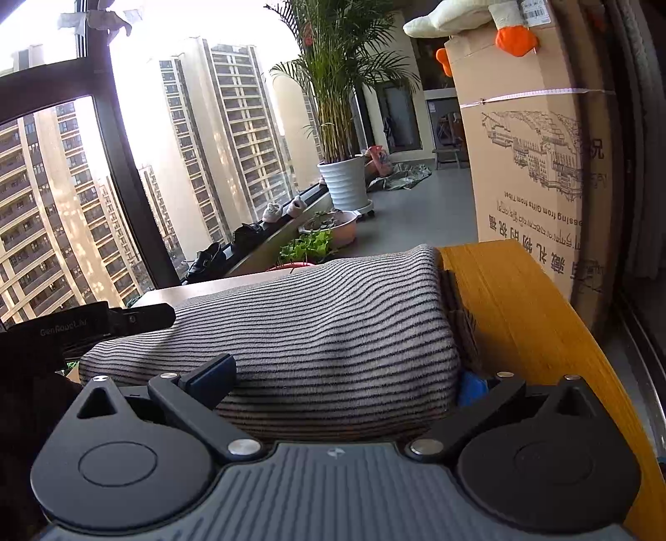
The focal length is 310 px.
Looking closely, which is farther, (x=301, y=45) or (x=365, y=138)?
(x=365, y=138)

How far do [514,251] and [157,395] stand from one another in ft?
1.074

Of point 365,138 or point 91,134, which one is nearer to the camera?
point 91,134

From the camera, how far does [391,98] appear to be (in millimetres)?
3346

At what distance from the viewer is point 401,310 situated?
12.7cm

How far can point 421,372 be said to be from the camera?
118 millimetres

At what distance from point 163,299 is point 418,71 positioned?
154.54 inches

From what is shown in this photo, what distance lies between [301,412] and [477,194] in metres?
0.954

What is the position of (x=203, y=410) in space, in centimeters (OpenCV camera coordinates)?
(-3.5, 3.3, 7.2)

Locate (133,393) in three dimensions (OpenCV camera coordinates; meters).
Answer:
(-0.063, 0.035, 0.078)

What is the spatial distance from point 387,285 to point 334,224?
166.7 cm

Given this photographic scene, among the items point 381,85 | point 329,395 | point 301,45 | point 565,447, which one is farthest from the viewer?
point 381,85

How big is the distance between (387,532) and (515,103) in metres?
0.756

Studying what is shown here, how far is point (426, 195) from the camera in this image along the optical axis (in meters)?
2.375

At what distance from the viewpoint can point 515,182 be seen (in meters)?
0.651

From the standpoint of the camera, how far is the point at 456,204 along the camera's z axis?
6.695ft

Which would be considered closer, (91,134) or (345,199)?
(91,134)

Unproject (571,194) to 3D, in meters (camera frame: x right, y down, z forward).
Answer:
(0.464, -0.176, 0.465)

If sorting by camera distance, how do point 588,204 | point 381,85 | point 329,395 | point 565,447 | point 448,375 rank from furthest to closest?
point 381,85, point 588,204, point 329,395, point 448,375, point 565,447

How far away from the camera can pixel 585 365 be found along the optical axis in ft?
0.480

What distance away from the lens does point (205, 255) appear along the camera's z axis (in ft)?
4.084

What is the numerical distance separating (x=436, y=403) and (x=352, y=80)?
2.335 metres

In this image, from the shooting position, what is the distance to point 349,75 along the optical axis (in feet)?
5.904
